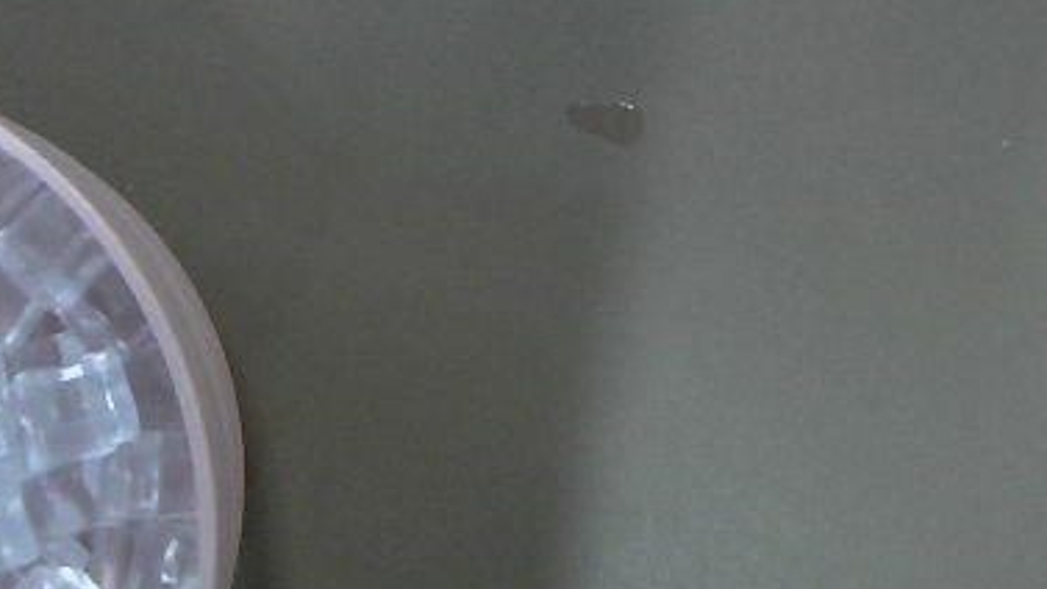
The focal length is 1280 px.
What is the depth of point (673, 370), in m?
0.356
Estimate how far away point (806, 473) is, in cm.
35.4
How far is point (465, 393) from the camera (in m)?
0.357
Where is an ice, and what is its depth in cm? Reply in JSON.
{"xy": [76, 409], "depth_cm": 30.4}
